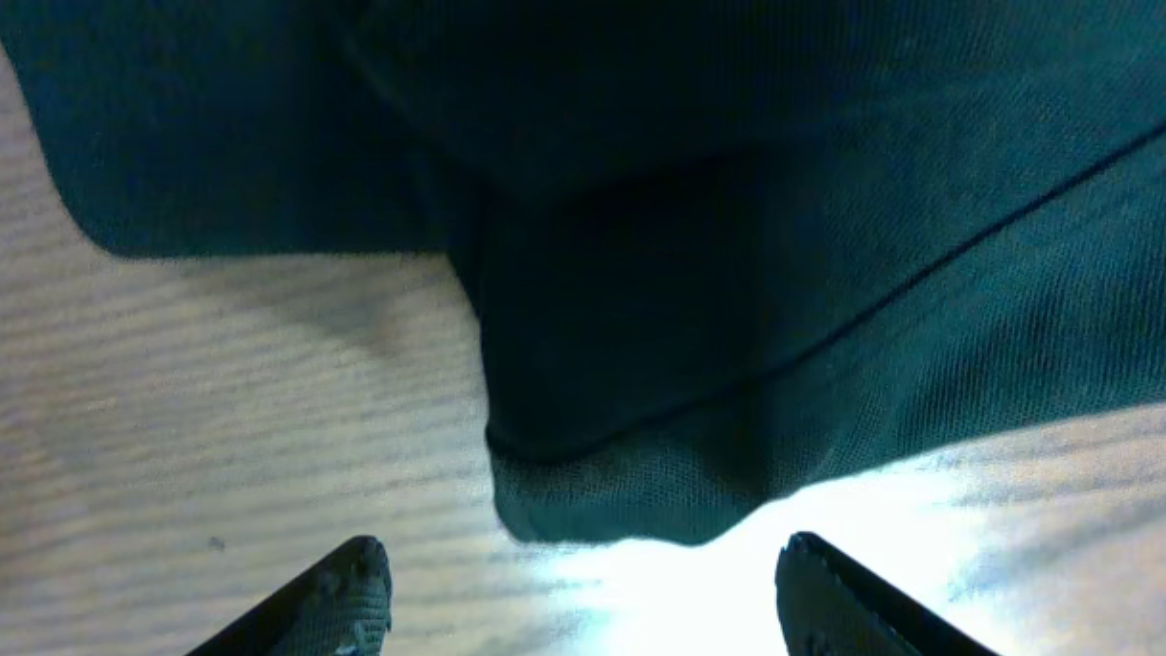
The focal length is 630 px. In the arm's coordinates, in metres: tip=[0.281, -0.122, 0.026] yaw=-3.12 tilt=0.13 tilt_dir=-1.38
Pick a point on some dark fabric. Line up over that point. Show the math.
Dark fabric: at (812, 213)
Where the gripper would land: (581, 484)
Offset right in the picture: about 0.038 m
Offset up in the picture: about 0.050 m
Picture right, in the arm's axes = (cos(yaw), sin(yaw)) = (cos(-3.12), sin(-3.12)) = (-1.000, -0.022)
Picture up, in the arm's axes = (-sin(yaw), cos(yaw)) = (0.022, -1.000)
Move = offset right * picture right + offset up * picture up = 0.038 * (-1.000, -0.022) + 0.050 * (0.022, -1.000) = (-0.037, -0.051) m
Target = tip + move = (0.281, -0.122) + (-0.037, -0.051) = (0.244, -0.173) m
Distance to move = sqrt((-0.037)^2 + (-0.051)^2) = 0.063 m
Already lined up (within 0.02 m)? 0.063 >= 0.02, so no
